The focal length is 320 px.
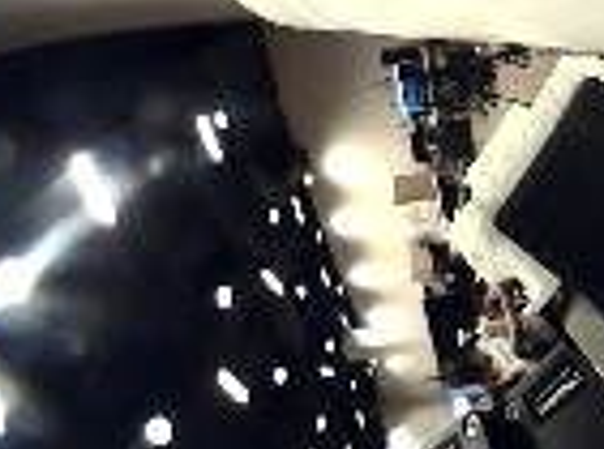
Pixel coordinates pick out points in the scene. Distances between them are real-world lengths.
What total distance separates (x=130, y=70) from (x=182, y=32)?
113.8 centimetres

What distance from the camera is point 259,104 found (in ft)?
18.292

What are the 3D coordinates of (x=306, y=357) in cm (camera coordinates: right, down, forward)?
(-2.0, 235.4, 584.2)

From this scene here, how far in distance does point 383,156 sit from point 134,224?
4.251m

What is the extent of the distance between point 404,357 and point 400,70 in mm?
5828

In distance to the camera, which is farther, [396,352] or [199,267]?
[396,352]

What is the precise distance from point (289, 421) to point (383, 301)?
3141mm

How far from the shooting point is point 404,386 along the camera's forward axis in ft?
21.815

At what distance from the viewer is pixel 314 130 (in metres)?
6.175

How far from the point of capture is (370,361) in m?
7.032

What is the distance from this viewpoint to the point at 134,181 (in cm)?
346.2

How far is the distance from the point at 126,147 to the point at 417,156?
4.648 m

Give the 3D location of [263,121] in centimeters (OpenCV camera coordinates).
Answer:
(-73.5, -176.0, 566.5)

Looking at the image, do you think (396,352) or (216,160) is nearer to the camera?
(216,160)

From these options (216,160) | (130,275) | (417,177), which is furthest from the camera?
(417,177)

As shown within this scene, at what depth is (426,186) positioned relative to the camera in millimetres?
5644

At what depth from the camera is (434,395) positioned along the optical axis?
245.63 inches

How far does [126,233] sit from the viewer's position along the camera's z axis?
3.338 m

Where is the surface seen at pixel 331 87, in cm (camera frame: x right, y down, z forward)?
(45.9, -248.9, 563.1)

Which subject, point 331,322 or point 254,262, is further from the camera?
point 331,322

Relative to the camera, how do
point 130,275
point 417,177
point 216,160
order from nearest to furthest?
point 130,275 → point 216,160 → point 417,177

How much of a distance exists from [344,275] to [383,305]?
1047mm

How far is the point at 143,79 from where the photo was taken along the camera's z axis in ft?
11.602
